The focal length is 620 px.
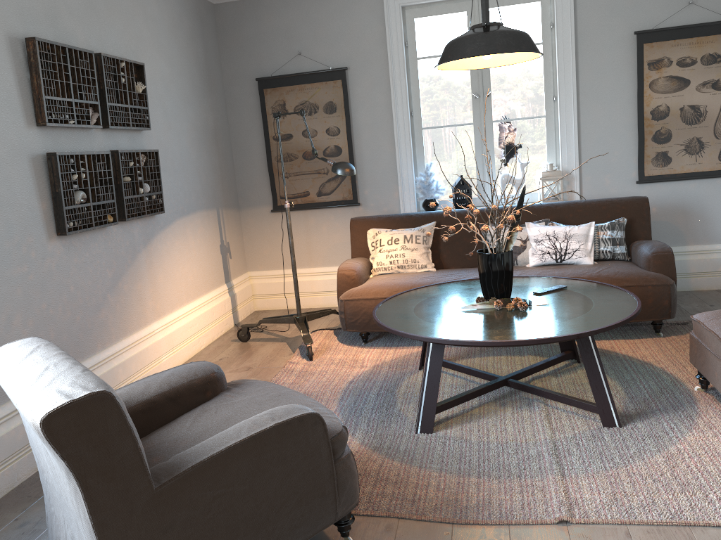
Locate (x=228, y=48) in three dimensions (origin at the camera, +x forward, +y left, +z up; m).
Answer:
(5.28, 1.12, 1.85)

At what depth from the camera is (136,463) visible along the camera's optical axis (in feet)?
5.09

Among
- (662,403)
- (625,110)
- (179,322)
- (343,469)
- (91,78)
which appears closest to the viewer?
(343,469)

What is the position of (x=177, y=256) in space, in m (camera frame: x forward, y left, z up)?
(4.37, 1.28, 0.07)

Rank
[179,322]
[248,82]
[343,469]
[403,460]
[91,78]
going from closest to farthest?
1. [343,469]
2. [403,460]
3. [91,78]
4. [179,322]
5. [248,82]

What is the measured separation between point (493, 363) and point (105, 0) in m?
3.14

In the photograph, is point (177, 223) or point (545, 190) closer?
point (177, 223)

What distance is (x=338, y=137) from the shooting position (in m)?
5.21

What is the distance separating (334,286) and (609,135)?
254cm

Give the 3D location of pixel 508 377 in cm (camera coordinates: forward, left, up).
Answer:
(321, -76, -57)

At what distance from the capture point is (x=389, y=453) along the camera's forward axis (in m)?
2.69

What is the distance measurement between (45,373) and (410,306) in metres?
1.93

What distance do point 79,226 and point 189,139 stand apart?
62.5 inches

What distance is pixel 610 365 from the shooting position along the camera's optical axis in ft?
11.3

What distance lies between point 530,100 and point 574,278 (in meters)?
1.99

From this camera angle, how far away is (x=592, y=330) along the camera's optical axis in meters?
2.56

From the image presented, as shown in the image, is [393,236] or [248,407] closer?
[248,407]

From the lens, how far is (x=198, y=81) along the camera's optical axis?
4.86m

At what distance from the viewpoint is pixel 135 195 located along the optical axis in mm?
3768

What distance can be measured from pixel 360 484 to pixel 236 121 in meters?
3.76

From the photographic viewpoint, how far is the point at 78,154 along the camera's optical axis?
10.6ft

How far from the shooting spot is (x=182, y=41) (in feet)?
15.2

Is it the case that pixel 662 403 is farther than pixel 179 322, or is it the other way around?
pixel 179 322
